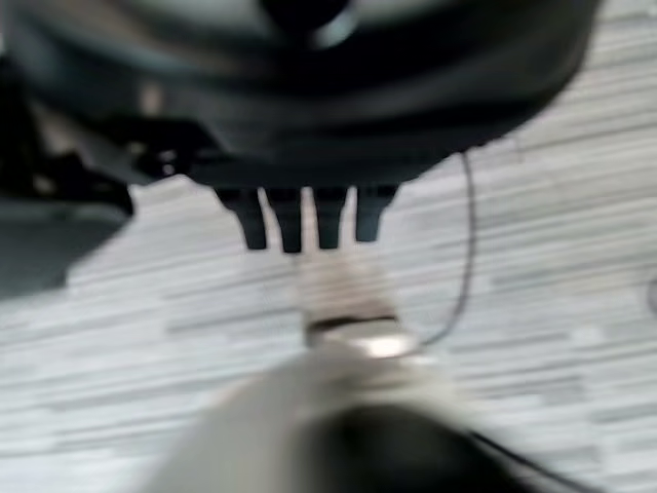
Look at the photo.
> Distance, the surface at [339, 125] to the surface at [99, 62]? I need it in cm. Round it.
4 cm
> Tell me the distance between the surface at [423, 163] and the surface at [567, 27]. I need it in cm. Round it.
3 cm
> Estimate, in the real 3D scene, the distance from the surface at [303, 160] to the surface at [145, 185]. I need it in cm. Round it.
4 cm
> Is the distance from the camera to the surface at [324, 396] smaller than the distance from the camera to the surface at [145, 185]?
No
